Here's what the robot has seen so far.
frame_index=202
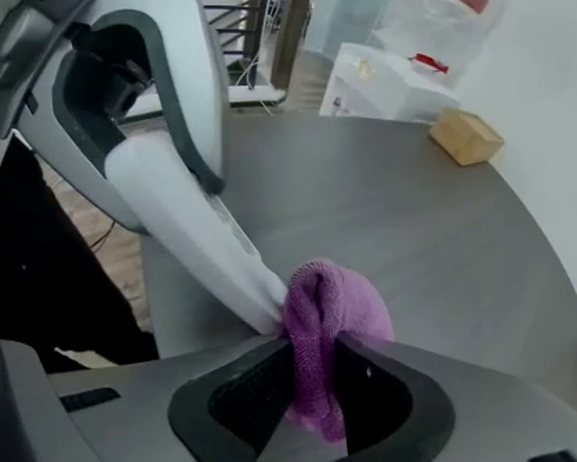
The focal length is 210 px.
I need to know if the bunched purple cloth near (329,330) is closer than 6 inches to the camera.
yep

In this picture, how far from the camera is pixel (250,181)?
8.8 inches

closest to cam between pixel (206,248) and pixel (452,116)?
pixel (206,248)

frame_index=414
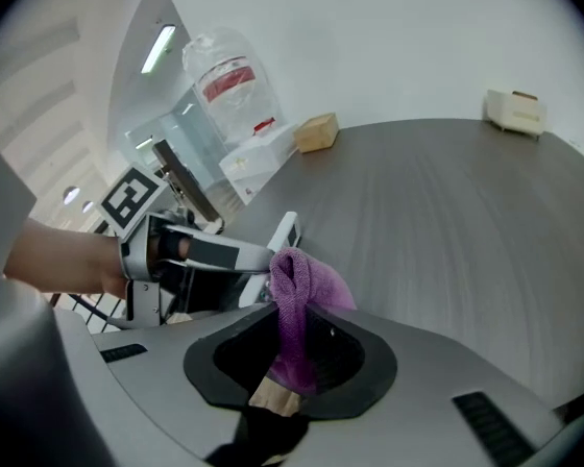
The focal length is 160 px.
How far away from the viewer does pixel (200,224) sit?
76.4 inches

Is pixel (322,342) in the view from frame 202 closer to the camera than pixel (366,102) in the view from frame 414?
yep

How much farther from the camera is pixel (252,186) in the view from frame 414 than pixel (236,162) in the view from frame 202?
15.7 inches

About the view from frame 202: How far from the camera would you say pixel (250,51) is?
55.6 inches

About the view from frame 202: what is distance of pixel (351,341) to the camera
3.5 inches

